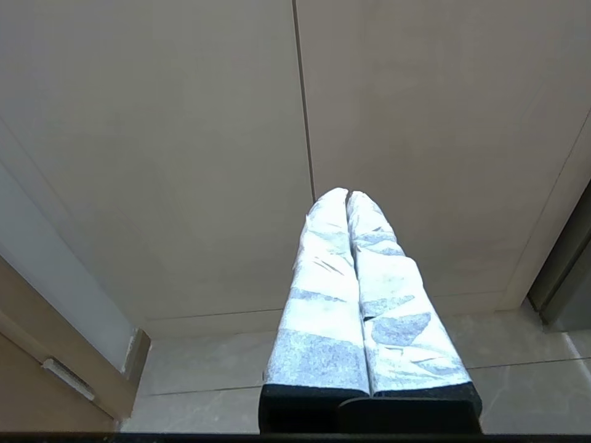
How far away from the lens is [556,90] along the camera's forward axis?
22.59 inches

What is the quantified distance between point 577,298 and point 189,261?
0.82m

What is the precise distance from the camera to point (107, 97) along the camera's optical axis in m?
0.55

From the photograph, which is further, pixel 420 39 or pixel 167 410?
pixel 167 410

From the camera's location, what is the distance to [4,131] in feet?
1.87

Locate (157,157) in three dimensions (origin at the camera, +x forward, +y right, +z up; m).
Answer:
(0.624, -0.214, 0.098)

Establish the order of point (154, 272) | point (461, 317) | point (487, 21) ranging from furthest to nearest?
1. point (461, 317)
2. point (154, 272)
3. point (487, 21)

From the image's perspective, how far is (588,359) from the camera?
0.89 metres

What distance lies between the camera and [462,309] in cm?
99.6

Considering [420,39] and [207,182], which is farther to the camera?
[207,182]

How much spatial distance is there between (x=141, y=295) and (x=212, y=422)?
0.31 metres

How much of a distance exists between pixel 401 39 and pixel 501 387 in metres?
0.78

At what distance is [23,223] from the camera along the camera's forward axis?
2.058 ft

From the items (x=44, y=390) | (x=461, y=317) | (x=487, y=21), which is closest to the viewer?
(x=487, y=21)

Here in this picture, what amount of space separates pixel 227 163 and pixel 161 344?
22.98 inches

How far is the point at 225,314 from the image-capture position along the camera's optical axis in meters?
0.94

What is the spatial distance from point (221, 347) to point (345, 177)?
56.0 centimetres

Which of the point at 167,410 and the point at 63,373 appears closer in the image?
the point at 63,373

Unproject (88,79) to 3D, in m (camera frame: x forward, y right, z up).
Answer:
(0.530, -0.270, 0.185)

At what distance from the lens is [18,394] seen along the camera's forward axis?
1.915ft

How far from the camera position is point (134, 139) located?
599 millimetres

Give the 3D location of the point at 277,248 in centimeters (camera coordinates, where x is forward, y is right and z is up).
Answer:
(79.1, -3.7, -5.5)

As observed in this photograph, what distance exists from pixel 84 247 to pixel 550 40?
32.24 inches
